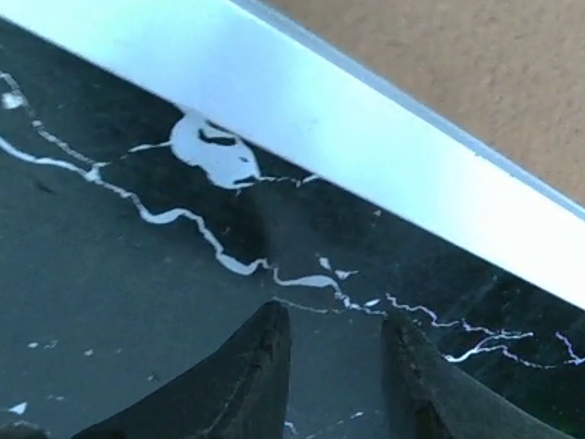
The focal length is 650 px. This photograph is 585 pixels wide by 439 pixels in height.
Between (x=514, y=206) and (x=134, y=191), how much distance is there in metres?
0.076

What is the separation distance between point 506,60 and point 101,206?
0.269 feet

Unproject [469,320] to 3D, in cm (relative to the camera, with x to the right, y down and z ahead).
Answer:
(4.9, 2.8, 17.5)

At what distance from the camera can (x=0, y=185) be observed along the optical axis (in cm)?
12.5

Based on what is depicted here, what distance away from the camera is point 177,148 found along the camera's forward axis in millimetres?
128

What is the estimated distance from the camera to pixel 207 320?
155mm

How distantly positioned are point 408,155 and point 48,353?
0.095 metres

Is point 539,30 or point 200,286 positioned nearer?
point 539,30

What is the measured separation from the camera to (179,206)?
0.135m

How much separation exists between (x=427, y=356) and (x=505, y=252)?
3.7cm

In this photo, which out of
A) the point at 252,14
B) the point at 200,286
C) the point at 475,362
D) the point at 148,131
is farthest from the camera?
the point at 475,362

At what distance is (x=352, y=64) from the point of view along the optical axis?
0.106m

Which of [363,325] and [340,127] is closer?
[340,127]

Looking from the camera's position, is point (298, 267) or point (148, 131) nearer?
point (148, 131)

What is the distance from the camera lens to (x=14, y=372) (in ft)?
0.499

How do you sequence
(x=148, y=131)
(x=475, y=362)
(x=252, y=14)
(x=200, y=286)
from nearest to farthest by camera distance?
(x=252, y=14), (x=148, y=131), (x=200, y=286), (x=475, y=362)

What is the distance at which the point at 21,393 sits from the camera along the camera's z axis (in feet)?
0.512

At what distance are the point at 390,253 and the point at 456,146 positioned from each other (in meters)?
0.045

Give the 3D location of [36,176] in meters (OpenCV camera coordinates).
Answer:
(-0.048, -0.008, 0.125)

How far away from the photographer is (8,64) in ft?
0.369

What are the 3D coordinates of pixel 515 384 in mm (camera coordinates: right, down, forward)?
(71, 52, 198)

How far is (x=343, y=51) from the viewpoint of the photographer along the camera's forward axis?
0.345 ft

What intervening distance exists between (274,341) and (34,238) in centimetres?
5.3
